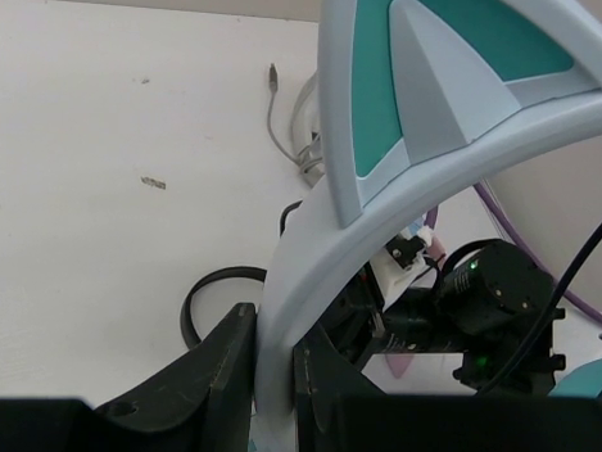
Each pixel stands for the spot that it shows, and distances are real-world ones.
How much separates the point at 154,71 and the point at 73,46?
4.22 inches

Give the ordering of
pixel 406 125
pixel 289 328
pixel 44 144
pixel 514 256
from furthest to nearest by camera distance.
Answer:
pixel 44 144, pixel 514 256, pixel 289 328, pixel 406 125

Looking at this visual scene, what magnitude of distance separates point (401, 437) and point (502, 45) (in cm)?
7.1

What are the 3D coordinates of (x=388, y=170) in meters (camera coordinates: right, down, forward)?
(0.015, -0.010, 0.090)

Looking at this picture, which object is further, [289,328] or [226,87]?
[226,87]

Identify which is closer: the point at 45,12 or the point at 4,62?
the point at 4,62

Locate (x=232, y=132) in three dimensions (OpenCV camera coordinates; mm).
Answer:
(-96, -130, 722)

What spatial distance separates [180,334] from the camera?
0.547 meters

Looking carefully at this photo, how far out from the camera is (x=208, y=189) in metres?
0.658

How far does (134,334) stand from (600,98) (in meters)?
0.517

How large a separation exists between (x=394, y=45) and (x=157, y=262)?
1.753ft

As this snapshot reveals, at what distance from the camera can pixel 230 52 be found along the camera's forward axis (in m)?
0.802

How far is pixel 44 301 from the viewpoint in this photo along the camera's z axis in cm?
50.7

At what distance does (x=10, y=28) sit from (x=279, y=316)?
711 mm

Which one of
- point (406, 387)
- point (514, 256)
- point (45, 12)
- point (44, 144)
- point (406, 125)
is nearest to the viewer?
point (406, 125)

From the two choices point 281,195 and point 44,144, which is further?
point 281,195

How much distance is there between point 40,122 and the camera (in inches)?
23.85

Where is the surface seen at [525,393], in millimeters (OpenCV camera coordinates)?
(174, 130, 383)

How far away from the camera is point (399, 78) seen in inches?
3.26

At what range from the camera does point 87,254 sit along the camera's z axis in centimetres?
55.0

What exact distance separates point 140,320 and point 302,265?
0.478m

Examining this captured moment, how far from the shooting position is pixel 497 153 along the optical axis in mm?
85

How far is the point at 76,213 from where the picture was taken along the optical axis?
1.863 ft
